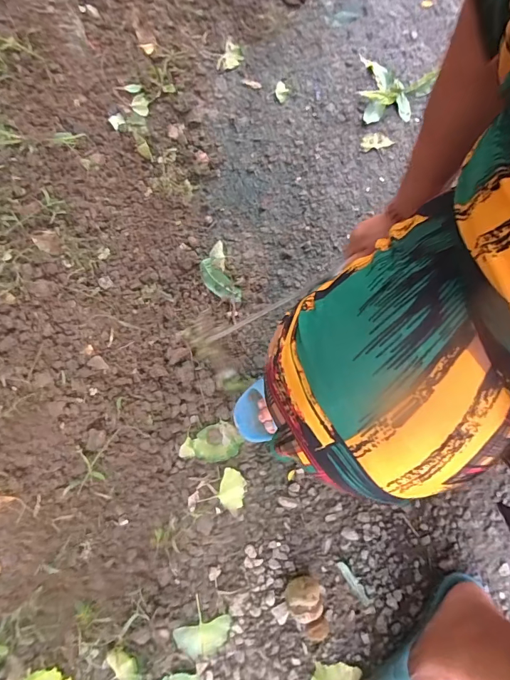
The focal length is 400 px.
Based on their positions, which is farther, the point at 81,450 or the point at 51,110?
the point at 51,110

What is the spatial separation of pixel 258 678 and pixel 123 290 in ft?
1.826

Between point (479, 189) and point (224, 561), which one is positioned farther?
point (224, 561)

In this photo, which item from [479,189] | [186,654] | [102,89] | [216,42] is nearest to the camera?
[479,189]

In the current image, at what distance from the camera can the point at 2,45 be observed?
630mm

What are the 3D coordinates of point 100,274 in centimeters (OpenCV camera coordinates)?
(-22.9, -10.2, 62.0)

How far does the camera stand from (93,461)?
1.854 feet

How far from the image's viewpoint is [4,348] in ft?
1.860

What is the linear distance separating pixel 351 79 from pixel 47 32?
52.1 cm

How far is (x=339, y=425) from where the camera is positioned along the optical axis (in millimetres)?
182

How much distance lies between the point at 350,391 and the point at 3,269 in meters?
0.573

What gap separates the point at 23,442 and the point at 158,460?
0.586ft

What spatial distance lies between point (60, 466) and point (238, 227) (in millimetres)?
446

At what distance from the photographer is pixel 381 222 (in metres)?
0.483

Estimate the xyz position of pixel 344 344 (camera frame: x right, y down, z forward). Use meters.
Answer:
(0.043, 0.002, 0.183)

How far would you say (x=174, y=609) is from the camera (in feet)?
1.740

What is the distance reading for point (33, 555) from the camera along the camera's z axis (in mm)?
542

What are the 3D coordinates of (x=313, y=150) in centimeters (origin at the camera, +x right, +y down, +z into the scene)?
(10.8, -34.1, 70.0)

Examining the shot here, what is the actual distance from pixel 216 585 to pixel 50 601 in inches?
8.25

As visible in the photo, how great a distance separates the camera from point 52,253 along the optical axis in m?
0.595

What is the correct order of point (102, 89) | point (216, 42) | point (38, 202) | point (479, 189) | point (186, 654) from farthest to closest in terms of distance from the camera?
1. point (216, 42)
2. point (102, 89)
3. point (38, 202)
4. point (186, 654)
5. point (479, 189)

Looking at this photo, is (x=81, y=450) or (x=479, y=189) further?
(x=81, y=450)

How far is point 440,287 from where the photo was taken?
0.607ft
